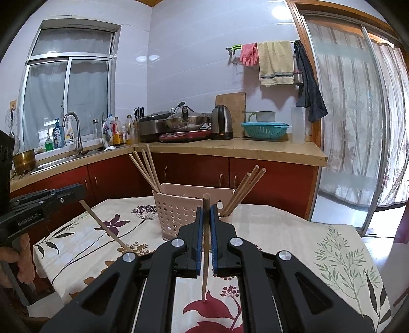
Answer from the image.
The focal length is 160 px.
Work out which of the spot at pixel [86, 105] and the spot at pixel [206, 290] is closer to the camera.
Between the spot at pixel [86, 105] and the spot at pixel [206, 290], the one more in the foreground is the spot at pixel [206, 290].

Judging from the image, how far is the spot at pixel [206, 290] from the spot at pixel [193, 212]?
The real-world distance between the spot at pixel [206, 290] and the spot at pixel [193, 212] is approximately 0.165 m.

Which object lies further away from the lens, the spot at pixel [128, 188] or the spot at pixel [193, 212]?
Of the two, the spot at pixel [128, 188] and the spot at pixel [193, 212], the farther is the spot at pixel [128, 188].

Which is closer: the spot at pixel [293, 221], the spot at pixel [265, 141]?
For the spot at pixel [293, 221] versus the spot at pixel [265, 141], closer to the camera is the spot at pixel [293, 221].

